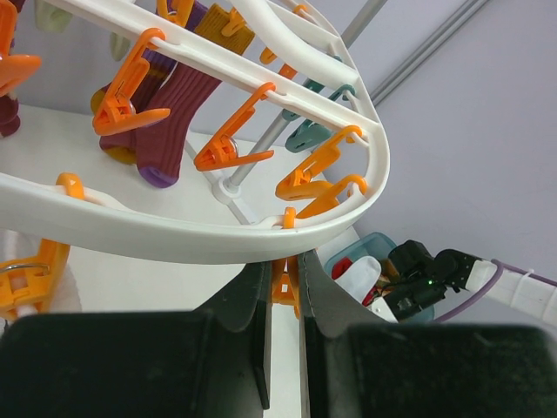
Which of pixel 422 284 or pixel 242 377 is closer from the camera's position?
pixel 242 377

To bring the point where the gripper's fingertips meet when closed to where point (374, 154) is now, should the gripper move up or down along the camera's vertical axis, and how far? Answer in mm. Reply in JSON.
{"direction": "up", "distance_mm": 52}

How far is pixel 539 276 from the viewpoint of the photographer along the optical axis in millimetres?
507

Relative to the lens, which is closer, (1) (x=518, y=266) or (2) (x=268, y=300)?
(2) (x=268, y=300)

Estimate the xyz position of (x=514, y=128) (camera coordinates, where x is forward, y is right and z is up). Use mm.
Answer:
(742, 512, 179)

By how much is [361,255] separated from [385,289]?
231 mm

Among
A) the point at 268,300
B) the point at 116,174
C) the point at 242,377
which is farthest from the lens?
the point at 116,174

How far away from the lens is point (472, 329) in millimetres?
32

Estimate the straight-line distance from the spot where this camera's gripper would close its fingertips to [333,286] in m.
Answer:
0.05

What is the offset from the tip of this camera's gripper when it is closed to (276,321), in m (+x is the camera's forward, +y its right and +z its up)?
(0.474, -0.013, -0.187)

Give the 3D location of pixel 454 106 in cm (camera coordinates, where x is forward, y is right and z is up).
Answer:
(82.6, 42.1, 25.2)

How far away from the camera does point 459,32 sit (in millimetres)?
815

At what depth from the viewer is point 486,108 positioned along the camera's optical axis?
779 millimetres

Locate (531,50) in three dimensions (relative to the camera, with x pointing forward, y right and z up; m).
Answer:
(0.719, 0.531, 0.339)

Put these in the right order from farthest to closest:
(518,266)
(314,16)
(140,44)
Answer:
(518,266), (314,16), (140,44)

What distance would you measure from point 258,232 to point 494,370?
0.272 feet

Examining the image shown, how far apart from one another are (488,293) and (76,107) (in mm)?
763

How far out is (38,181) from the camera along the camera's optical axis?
1.616 feet

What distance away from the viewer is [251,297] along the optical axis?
0.09 m

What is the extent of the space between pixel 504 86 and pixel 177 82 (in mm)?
718

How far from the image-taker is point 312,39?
0.30 metres

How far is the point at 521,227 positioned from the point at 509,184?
99mm

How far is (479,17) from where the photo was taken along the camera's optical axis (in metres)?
0.78

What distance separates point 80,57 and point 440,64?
792 mm

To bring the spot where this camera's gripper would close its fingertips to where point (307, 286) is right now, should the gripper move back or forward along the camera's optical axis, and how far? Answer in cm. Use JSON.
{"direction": "back", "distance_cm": 5.2}

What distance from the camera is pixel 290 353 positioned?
0.60 meters
